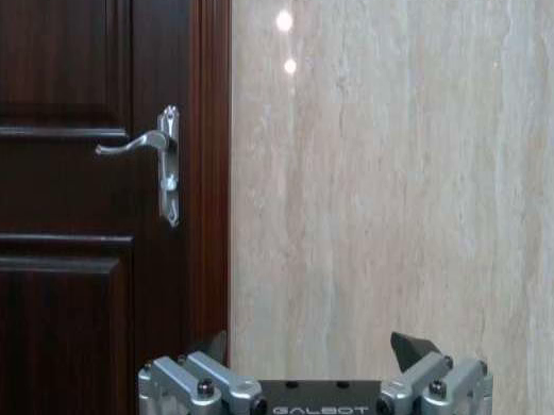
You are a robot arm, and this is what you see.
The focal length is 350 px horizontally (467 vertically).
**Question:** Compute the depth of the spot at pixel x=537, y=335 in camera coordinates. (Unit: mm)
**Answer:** 452

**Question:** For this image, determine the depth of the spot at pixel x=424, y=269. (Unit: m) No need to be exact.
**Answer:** 0.46

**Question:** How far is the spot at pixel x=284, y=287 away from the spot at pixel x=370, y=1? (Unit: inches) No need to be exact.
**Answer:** 12

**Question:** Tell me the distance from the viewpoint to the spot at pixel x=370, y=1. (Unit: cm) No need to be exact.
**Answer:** 46

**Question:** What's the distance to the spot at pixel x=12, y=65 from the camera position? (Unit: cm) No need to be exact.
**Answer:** 60

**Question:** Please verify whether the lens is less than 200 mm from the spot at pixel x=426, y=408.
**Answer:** yes

